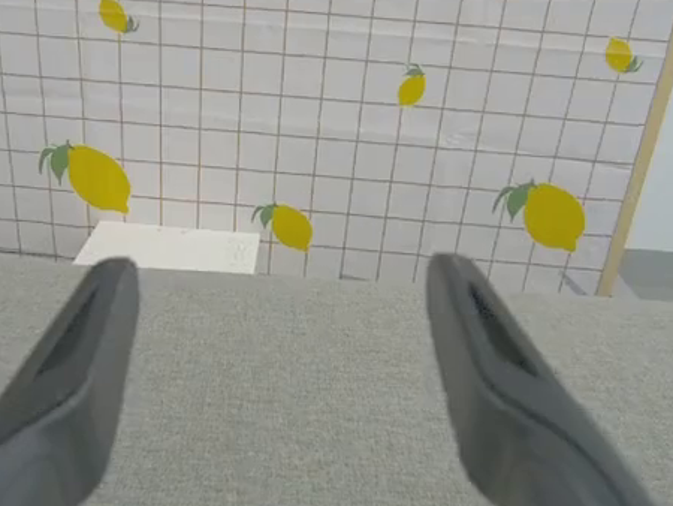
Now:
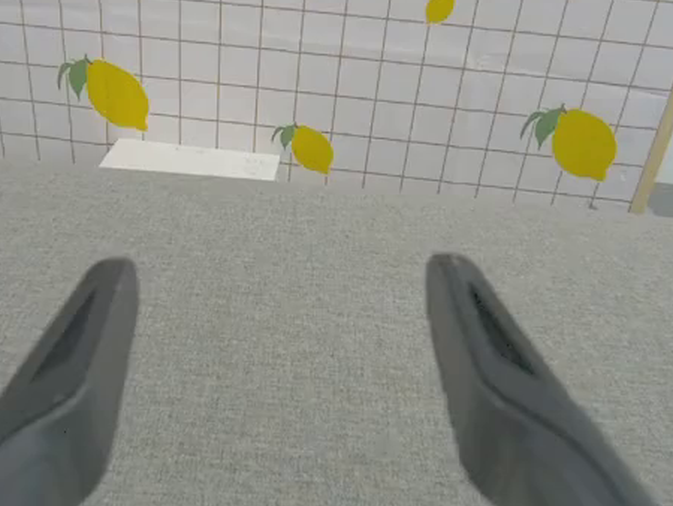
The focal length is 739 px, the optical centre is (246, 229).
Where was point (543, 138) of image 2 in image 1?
[515, 211]
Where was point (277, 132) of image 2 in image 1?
[257, 211]
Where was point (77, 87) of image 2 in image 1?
[58, 171]
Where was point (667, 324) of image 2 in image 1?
[660, 414]
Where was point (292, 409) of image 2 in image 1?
out of view
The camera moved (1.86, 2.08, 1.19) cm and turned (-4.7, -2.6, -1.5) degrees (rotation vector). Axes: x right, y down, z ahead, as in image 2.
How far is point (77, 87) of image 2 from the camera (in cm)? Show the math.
In image 1: (58, 171)
Lens distortion: small
Corrected for the turn = (58, 171) rotated by (4.7, 2.6, 1.5) degrees = (94, 106)
Shift in y = 106 − 87 = 19 px
Pixels from centre = 106 − 229 = -123 px
Depth = (focal length × move down − pixels from centre × move ahead) / shift = (739 × 2.08 − (-123) × 1.19) / 19 = (1537.12 − (-146.37)) / 19 = 1683.49 / 19 = 88.6 cm
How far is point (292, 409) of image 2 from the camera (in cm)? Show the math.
In image 1: out of view, so can't triangulate
Depth ≈ 26.2 cm
